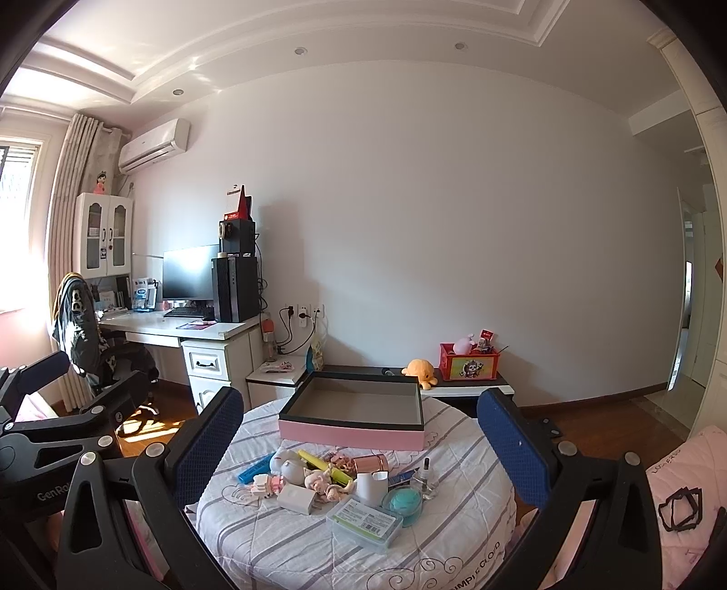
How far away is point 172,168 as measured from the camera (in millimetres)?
1733

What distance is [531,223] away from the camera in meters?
1.52

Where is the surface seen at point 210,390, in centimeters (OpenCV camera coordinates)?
(-79.6, 43.4, 132.2)

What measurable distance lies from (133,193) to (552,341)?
3697mm

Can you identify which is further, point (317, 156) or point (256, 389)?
point (317, 156)

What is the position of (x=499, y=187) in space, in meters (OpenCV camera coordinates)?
(0.914, -0.795, 1.517)

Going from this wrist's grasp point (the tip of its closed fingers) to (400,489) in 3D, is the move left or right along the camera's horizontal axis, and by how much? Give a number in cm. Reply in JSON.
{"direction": "right", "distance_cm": 6.2}

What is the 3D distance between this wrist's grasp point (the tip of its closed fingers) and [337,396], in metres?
0.60

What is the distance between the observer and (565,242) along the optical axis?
1.50 meters

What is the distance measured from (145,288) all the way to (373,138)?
212.5 cm

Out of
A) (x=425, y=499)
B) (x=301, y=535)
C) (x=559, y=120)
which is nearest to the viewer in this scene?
(x=301, y=535)

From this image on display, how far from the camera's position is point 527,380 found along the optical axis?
166.3cm

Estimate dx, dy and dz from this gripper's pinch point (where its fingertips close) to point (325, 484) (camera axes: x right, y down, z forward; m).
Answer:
(-0.050, 0.221, 0.225)

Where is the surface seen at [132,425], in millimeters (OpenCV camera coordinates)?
(-1617, 821, 1392)

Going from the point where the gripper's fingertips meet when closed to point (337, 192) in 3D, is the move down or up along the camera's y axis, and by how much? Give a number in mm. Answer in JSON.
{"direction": "up", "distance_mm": 776}

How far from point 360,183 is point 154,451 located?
1.76 m

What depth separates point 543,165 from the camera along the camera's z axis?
4.744 feet

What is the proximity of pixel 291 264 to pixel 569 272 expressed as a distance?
189.7 centimetres

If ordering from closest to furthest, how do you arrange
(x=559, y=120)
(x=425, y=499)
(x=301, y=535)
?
(x=301, y=535) → (x=425, y=499) → (x=559, y=120)

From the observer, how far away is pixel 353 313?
1729mm

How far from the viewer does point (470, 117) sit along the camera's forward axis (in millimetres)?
1462

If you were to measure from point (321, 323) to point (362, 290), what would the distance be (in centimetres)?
33.3

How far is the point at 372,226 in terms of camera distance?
1.65 meters

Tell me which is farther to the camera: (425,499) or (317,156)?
(317,156)

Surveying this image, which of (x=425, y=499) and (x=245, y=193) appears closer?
(x=425, y=499)

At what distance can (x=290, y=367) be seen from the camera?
61.46 inches

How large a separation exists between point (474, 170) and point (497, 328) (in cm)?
103.1
